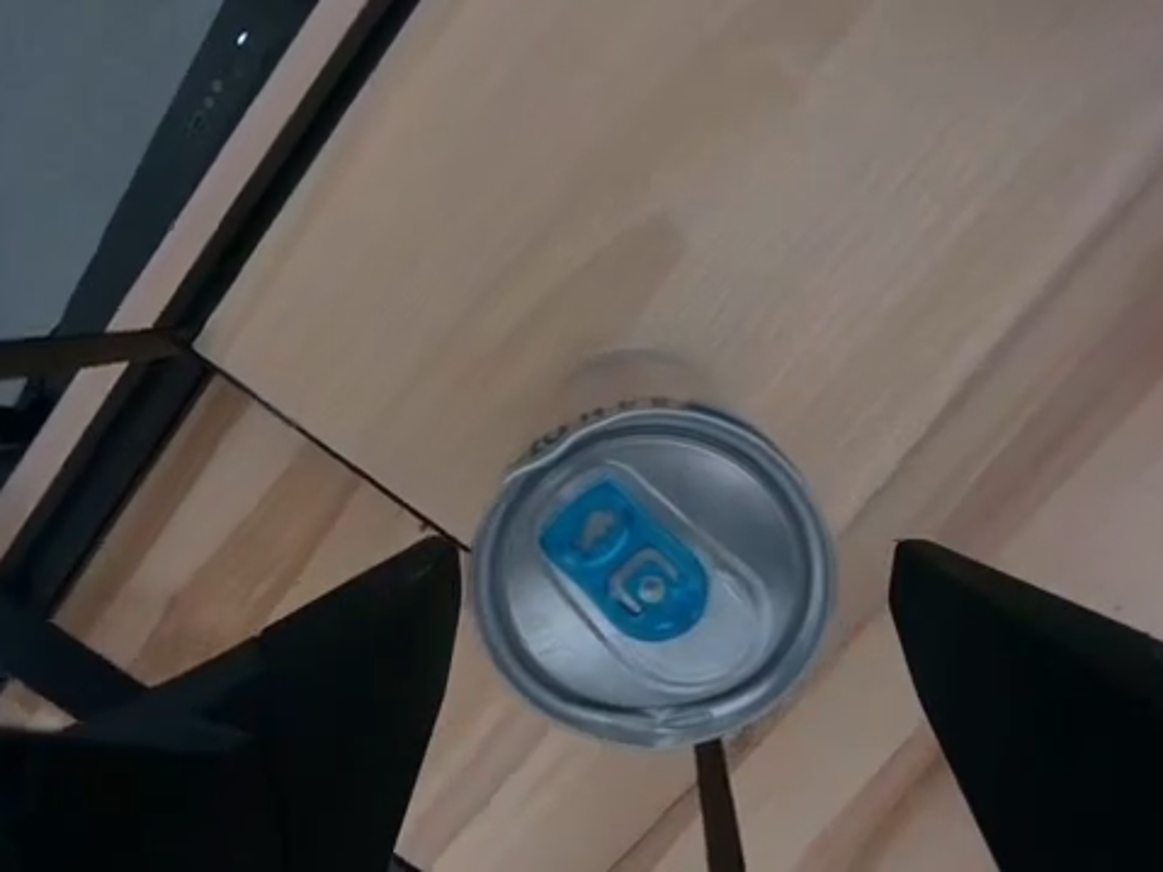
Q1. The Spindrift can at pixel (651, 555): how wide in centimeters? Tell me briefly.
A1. The Spindrift can at pixel (651, 555) measures 5.3 cm across.

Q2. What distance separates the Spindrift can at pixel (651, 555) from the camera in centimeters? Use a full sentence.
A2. By my estimate, the Spindrift can at pixel (651, 555) is 11.6 cm from the camera.

